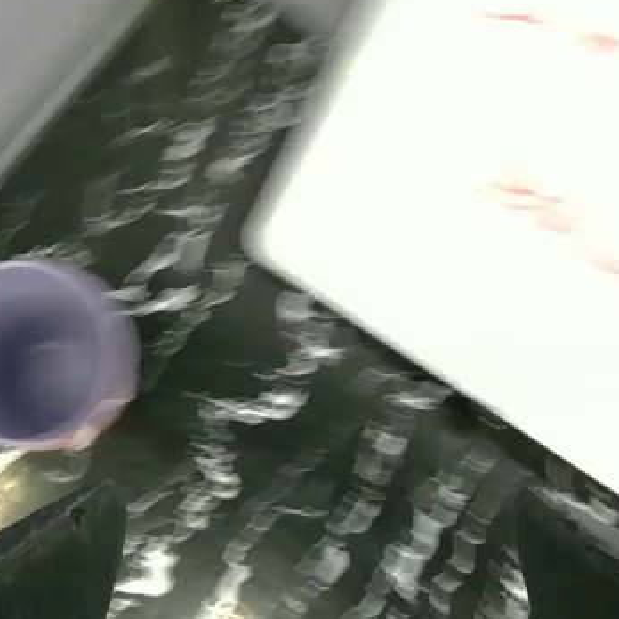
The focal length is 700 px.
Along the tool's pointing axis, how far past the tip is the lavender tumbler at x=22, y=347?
23.2 centimeters
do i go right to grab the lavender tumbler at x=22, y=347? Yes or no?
no
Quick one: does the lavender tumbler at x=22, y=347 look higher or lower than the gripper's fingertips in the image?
higher
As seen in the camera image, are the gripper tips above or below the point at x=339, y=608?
above
